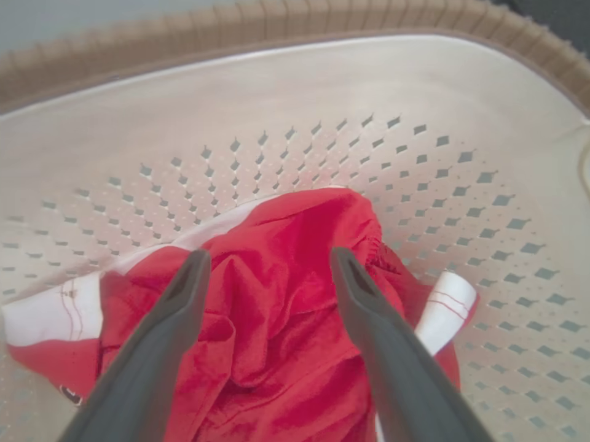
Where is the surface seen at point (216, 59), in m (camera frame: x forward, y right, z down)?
(0.090, -0.023, -0.048)

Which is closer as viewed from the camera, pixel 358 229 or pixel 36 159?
pixel 36 159

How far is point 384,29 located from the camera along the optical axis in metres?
0.100

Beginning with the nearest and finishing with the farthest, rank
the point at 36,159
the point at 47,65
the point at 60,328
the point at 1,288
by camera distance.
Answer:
the point at 47,65 → the point at 36,159 → the point at 1,288 → the point at 60,328

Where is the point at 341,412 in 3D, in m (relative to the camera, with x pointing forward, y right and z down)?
(0.153, 0.025, 0.102)

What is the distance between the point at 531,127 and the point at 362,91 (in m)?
0.068

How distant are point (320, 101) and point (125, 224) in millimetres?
113

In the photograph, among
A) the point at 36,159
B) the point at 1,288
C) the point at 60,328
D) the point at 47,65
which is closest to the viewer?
the point at 47,65

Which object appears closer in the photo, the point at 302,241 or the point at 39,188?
the point at 39,188

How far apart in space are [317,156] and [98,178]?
0.106 metres

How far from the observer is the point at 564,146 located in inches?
4.59

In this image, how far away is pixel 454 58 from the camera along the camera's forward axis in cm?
11.4

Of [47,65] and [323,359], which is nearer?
[47,65]

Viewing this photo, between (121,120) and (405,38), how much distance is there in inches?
3.94

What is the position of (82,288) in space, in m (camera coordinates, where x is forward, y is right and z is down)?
(0.157, -0.118, 0.038)

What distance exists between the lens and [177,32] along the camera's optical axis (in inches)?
3.01

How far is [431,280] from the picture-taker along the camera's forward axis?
0.640 ft

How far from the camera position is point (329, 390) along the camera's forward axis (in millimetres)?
156

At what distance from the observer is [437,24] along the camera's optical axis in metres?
0.102

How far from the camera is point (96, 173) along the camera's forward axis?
0.108 m

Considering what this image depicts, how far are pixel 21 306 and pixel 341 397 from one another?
179 millimetres

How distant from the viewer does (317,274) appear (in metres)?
0.173

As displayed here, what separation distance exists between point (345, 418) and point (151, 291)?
129 millimetres
